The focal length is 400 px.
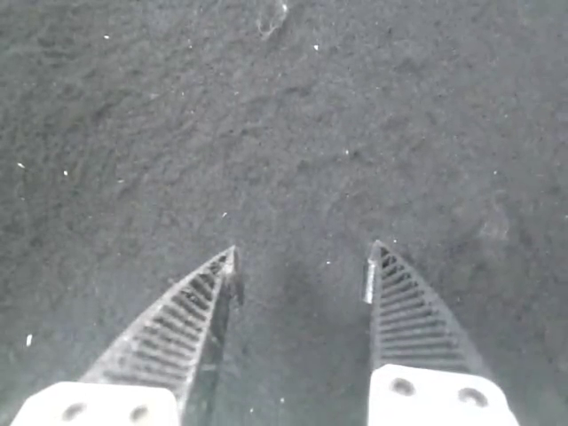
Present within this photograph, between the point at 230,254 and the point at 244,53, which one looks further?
the point at 244,53

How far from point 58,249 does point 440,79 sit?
0.157 m

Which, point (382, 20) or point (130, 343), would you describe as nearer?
point (130, 343)

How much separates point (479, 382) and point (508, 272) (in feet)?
0.284

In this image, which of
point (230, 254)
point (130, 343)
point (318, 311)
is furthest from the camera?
point (318, 311)

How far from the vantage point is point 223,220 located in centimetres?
14.7

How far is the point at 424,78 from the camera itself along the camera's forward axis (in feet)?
0.521

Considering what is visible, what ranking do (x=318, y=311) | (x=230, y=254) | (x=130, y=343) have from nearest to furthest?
(x=130, y=343) < (x=230, y=254) < (x=318, y=311)

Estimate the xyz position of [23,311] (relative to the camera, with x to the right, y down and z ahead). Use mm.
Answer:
(-88, 36, 140)

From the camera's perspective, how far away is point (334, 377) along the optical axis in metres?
0.141

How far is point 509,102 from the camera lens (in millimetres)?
159

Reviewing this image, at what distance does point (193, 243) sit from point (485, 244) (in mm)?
108

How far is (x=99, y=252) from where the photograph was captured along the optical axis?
0.471 ft

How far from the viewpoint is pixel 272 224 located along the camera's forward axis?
0.485 feet

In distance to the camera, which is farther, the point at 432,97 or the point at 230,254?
the point at 432,97

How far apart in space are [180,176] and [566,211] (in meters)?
0.147

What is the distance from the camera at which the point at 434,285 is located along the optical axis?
0.148m

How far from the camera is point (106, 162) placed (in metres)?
0.148

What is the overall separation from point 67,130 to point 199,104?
49 millimetres

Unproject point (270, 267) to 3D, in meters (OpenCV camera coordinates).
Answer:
(-0.003, 0.022, 0.145)

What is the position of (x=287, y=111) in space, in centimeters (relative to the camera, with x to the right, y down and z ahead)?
(0.3, -3.6, 15.4)

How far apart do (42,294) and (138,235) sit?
0.038 metres

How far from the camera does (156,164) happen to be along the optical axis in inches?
5.87
